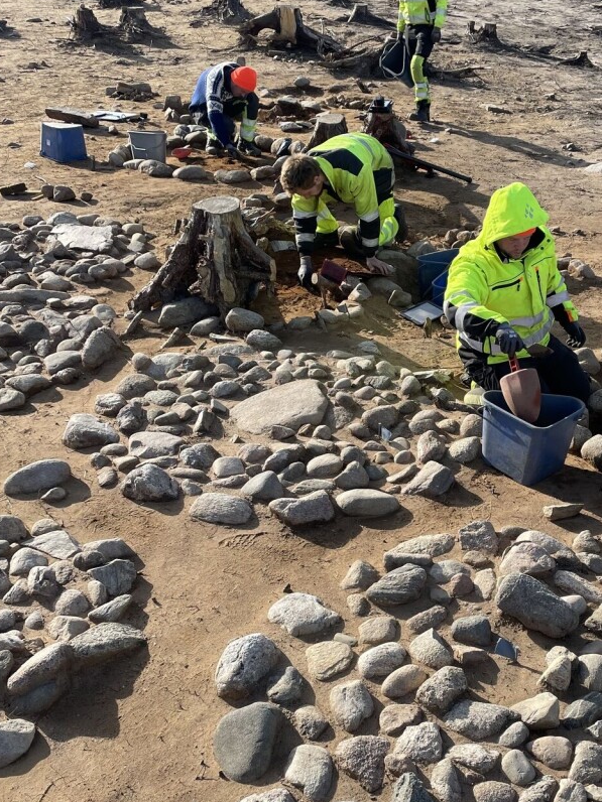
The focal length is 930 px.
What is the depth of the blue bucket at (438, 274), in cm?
611.5
